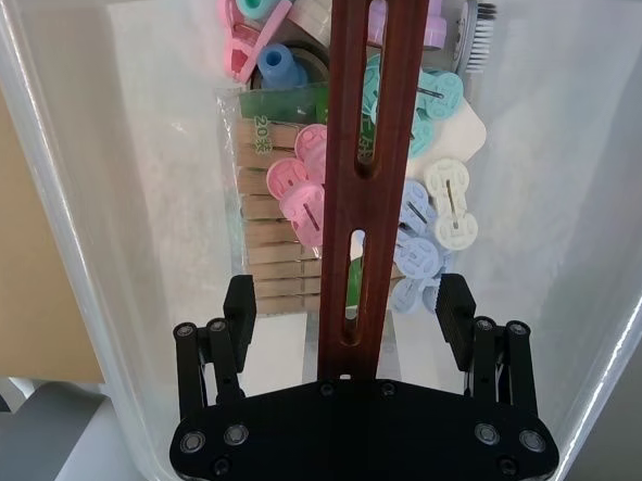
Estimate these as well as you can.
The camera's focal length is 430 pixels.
what depth is point (78, 402) at
A rough figure will do. Tell me briefly.
=> I'd say 20in.
How far is point (55, 350) to point (211, 127)? A rough figure will do. Tell me briefly.
=> They're about 13in apart.
Point (212, 20) — depth? A rough figure will do. Tell me briefly.
=> It's 9in away.
